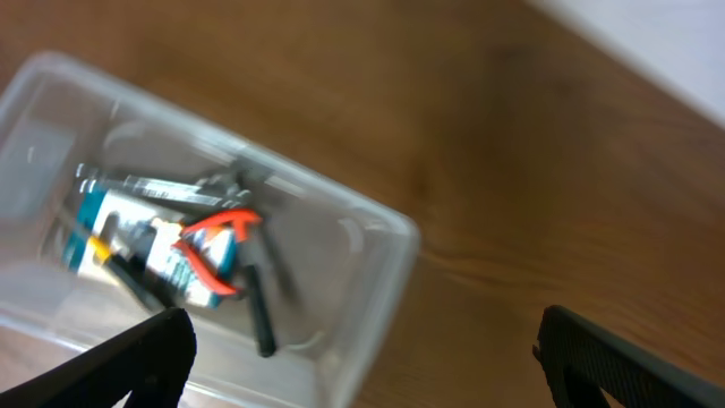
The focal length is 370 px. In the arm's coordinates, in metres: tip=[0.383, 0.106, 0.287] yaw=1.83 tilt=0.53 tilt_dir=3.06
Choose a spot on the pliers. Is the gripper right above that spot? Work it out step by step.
Pliers: pixel (240, 217)
Where the gripper would land: (305, 254)
Error right in the picture ≈ -0.062 m
Error up in the picture ≈ 0.038 m
Picture right, in the arm's axes = (cos(yaw), sin(yaw)) = (cos(1.83), sin(1.83)) = (-0.256, 0.967)
Picture up, in the arm's axes = (-sin(yaw), cos(yaw)) = (-0.967, -0.256)
Move = error right × picture right + error up × picture up = -0.062 × (-0.256, 0.967) + 0.038 × (-0.967, -0.256) = (-0.021, -0.070) m
Target = tip + move = (0.383, 0.106) + (-0.021, -0.070) = (0.362, 0.036) m
Distance to move = √((-0.021)² + (-0.070)²) = 0.073 m
Lined up (within 0.02 m)? 0.073 ≥ 0.02, so no
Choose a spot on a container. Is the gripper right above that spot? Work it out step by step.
Container: pixel (79, 118)
Where the gripper would land: (305, 254)
Error right in the picture ≈ -0.220 m
Error up in the picture ≈ 0.133 m
Picture right, in the arm's axes = (cos(yaw), sin(yaw)) = (cos(1.83), sin(1.83)) = (-0.256, 0.967)
Picture up, in the arm's axes = (-sin(yaw), cos(yaw)) = (-0.967, -0.256)
Move = error right × picture right + error up × picture up = -0.220 × (-0.256, 0.967) + 0.133 × (-0.967, -0.256) = (-0.072, -0.247) m
Target = tip + move = (0.383, 0.106) + (-0.072, -0.247) = (0.311, -0.141) m
Distance to move = √((-0.072)² + (-0.247)²) = 0.257 m
Lined up (within 0.02 m)? 0.257 ≥ 0.02, so no
